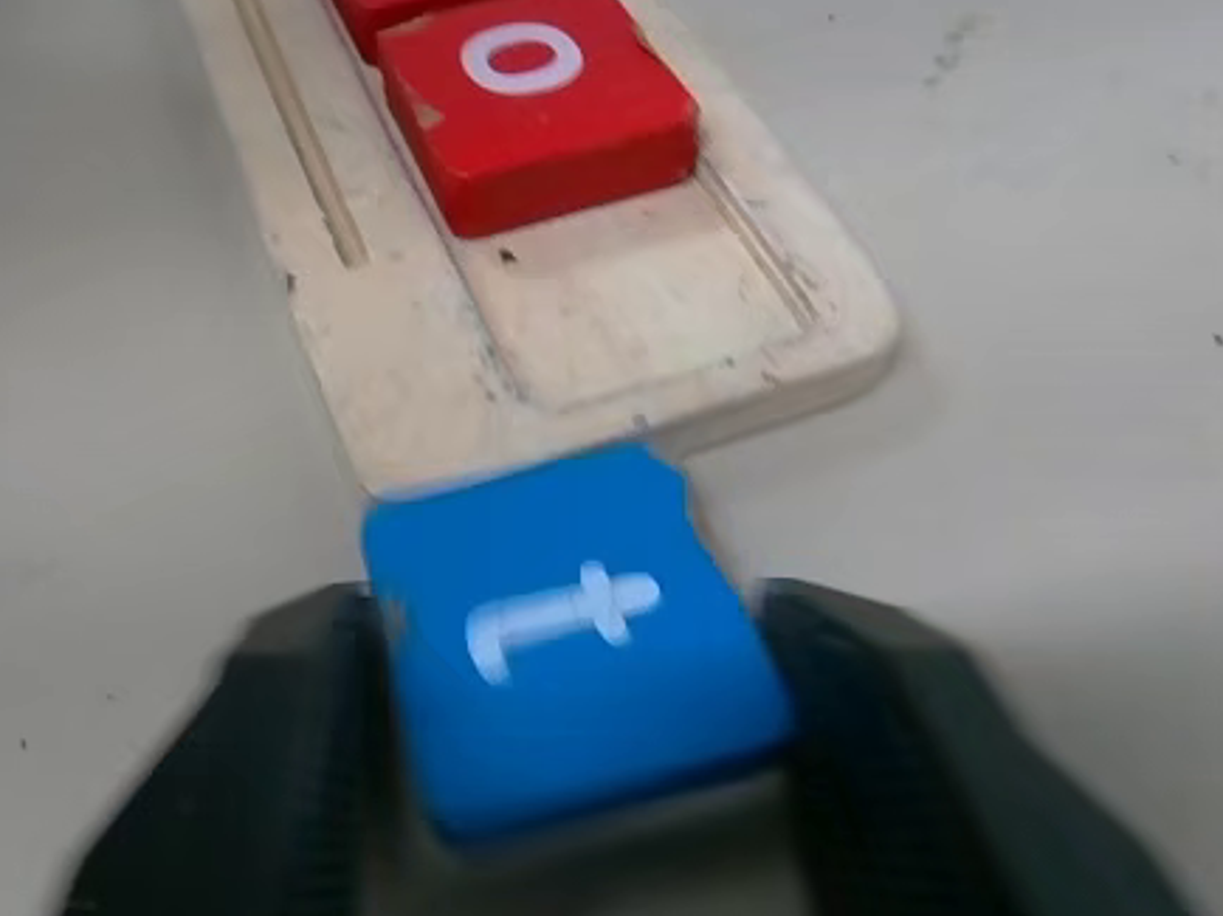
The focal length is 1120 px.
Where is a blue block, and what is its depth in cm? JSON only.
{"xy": [584, 666], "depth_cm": 8.7}
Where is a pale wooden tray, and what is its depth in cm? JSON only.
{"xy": [688, 314], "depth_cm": 11.9}
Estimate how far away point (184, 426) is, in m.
0.12
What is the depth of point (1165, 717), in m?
0.10
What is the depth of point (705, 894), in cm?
9.2
